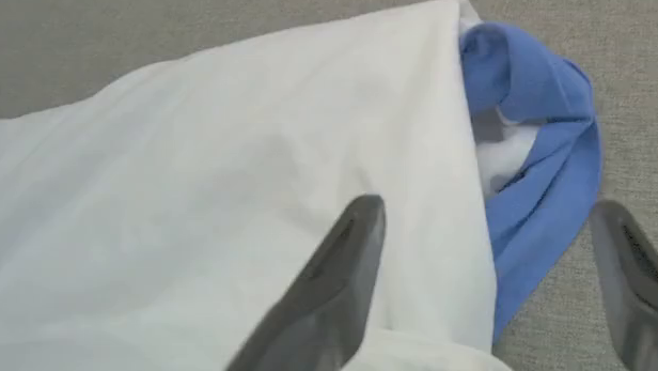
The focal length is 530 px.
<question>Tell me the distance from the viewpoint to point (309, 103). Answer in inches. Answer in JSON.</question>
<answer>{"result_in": 8}</answer>
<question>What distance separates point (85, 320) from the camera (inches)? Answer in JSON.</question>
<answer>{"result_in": 9}</answer>
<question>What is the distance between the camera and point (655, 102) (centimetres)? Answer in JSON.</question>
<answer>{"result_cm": 18}</answer>
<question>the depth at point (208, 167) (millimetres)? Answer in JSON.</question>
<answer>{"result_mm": 214}</answer>
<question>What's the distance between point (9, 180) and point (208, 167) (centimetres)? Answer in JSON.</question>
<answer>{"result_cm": 12}</answer>
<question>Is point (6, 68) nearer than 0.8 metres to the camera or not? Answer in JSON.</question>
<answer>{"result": true}</answer>
